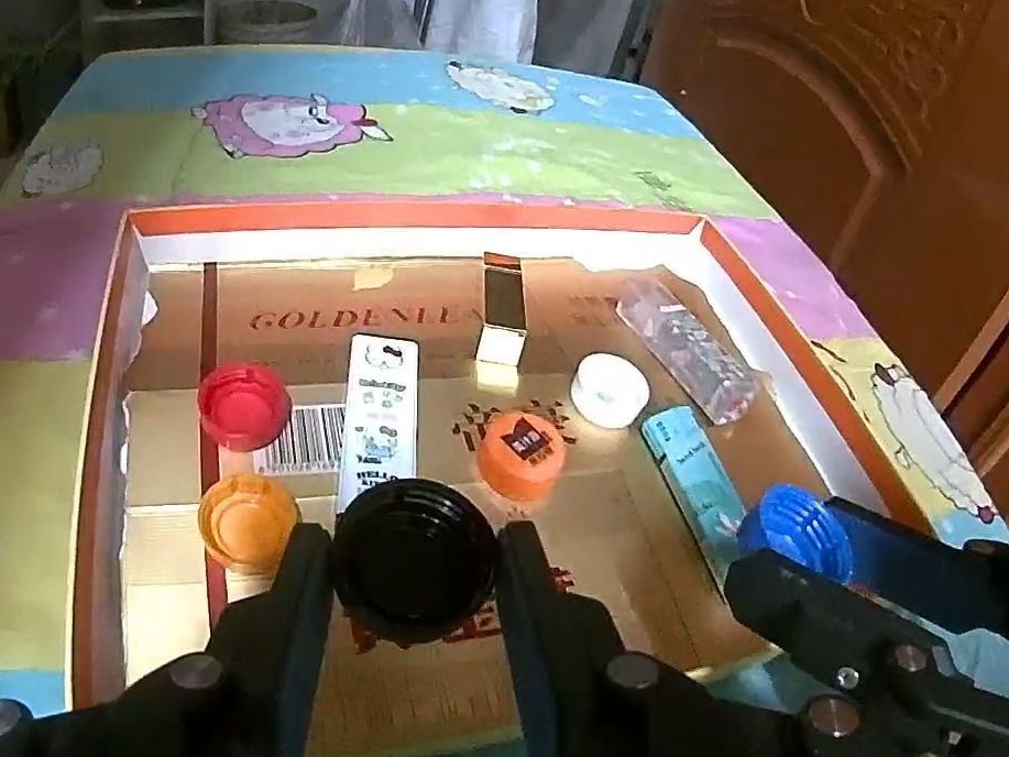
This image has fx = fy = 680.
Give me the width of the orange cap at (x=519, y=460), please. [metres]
About 0.029 m across.
